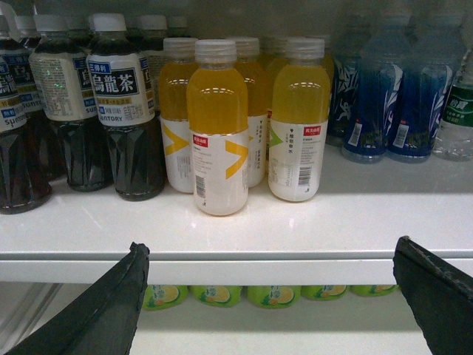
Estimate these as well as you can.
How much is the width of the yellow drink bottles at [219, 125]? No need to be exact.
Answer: 6 centimeters
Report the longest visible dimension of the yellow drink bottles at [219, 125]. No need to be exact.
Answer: 18 centimeters
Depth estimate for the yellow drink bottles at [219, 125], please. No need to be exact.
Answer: 29 centimeters
